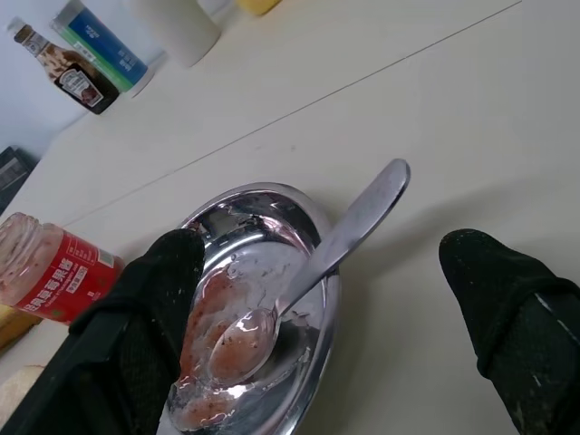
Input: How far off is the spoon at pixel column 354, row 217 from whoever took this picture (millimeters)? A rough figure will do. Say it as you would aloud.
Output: One hundred seventeen millimetres.
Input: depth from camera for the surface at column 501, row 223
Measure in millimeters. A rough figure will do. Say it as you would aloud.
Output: One hundred thirty-four millimetres.
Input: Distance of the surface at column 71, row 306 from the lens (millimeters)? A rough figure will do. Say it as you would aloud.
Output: Two hundred fifty millimetres.
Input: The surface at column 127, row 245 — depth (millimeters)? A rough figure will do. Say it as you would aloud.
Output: Three hundred eighteen millimetres.
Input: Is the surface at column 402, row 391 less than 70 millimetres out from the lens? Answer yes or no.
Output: No.
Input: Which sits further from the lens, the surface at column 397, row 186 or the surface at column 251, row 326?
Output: The surface at column 251, row 326.
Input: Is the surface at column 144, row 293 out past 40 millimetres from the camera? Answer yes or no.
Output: Yes.
